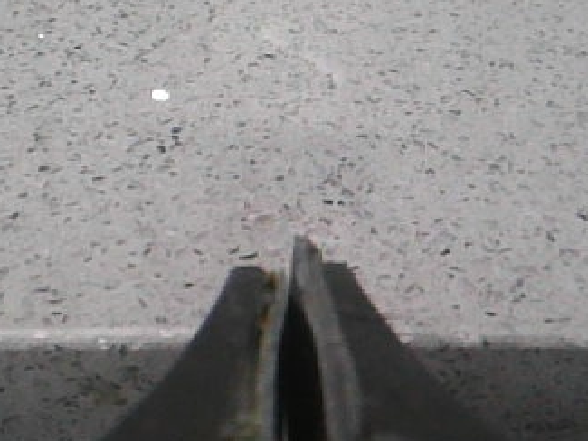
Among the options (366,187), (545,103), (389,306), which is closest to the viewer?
(389,306)

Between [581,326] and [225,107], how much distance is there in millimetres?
99

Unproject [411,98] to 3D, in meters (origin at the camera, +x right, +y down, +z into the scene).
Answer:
(0.030, -0.031, 0.227)

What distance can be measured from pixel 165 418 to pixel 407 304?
100 mm

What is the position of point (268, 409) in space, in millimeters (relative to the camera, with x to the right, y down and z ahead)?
(-2, 17, 83)

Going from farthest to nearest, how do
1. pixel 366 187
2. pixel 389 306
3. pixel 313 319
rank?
pixel 366 187, pixel 389 306, pixel 313 319

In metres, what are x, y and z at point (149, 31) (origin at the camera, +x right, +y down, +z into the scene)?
(-0.041, -0.054, 0.248)

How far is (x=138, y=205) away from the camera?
0.631 ft

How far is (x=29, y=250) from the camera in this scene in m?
0.18

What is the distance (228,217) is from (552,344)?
2.74 inches

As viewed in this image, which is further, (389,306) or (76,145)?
(76,145)

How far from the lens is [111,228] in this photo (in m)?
0.19

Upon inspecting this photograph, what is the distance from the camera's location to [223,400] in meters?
0.08

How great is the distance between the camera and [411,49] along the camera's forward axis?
0.25 m

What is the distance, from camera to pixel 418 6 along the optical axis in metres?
0.27

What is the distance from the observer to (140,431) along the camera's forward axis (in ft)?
0.26

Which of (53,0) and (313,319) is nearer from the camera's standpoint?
(313,319)

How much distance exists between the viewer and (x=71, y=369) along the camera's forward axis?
0.17 metres

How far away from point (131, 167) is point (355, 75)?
6.9cm

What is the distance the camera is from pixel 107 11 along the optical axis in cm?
25.6

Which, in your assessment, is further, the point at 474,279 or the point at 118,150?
the point at 118,150
